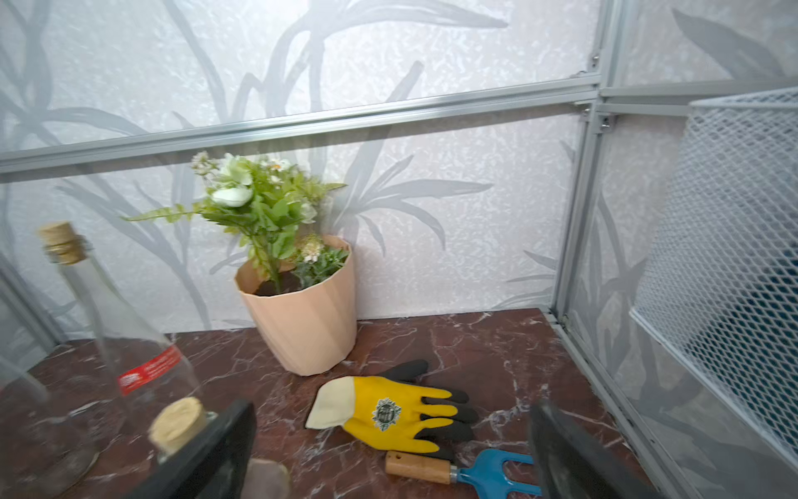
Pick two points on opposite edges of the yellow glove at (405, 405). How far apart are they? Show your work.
Actual size ≈ 24.4 cm
Edges: (318, 392), (476, 416)
Apparent size = sqrt((476 - 318)^2 + (416 - 392)^2) = 160 px
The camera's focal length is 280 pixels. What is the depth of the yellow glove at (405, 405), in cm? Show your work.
Distance from the camera = focal length * actual size / apparent size = 280 * 24.4 / 160 = 42.7 cm
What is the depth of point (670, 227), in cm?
24.3
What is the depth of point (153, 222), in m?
0.58
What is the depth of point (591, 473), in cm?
6.6
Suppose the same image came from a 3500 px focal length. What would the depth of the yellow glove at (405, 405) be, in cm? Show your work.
Distance from the camera = focal length * actual size / apparent size = 3500 * 24.4 / 160 = 533.8 cm
